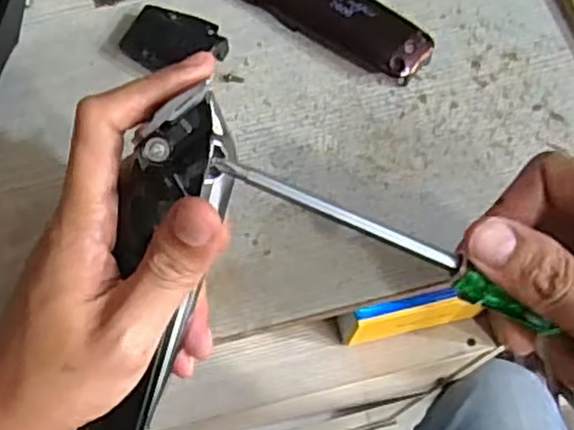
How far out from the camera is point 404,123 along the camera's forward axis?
0.379 m

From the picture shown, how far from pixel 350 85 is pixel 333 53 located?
0.85 inches

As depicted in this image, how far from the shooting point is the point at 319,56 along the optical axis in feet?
1.295

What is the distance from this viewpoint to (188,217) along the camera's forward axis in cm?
25.1

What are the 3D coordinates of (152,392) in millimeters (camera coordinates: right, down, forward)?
(-58, 76, 301)

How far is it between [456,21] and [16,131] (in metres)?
0.248

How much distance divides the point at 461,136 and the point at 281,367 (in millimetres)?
295

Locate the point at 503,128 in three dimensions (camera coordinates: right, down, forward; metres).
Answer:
(0.109, -0.044, 0.379)

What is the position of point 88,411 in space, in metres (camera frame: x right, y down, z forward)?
(-0.076, 0.075, 0.267)

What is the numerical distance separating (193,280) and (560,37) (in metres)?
0.257

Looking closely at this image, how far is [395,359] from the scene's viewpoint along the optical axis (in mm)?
616

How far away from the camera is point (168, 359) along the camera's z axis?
0.300 metres

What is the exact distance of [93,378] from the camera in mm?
260

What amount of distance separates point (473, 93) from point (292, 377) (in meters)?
0.304

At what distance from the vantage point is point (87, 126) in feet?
0.870

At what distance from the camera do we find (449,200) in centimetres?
36.2

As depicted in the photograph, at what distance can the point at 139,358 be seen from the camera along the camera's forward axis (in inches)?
10.38
